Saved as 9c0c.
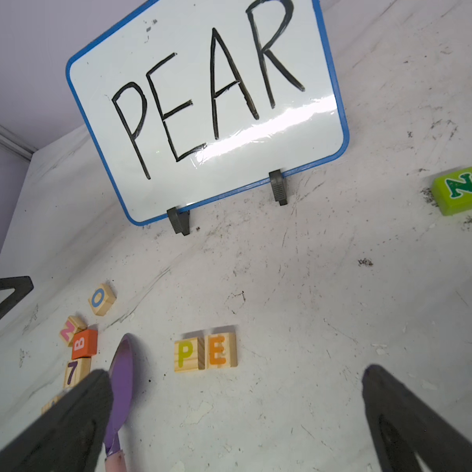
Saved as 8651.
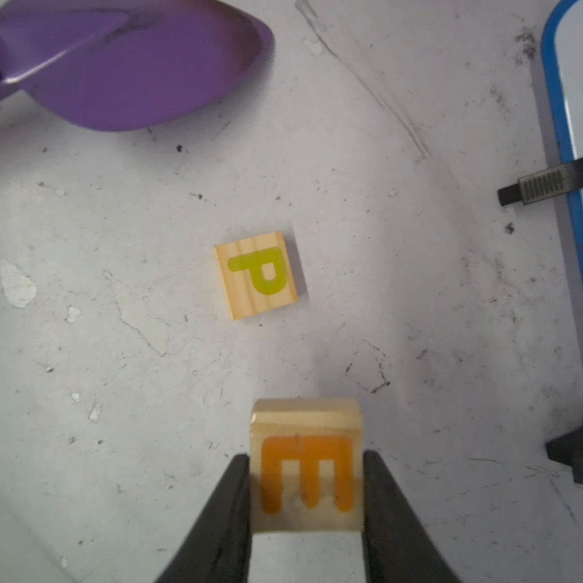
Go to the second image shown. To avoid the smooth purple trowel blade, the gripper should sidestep right.
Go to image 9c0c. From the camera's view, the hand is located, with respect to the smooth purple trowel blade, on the right.
